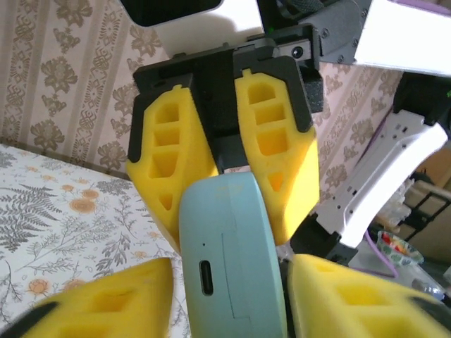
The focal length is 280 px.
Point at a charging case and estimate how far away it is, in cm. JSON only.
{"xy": [229, 260], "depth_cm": 7.1}
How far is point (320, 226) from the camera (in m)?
0.41
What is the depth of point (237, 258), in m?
0.07
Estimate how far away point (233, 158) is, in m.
0.16
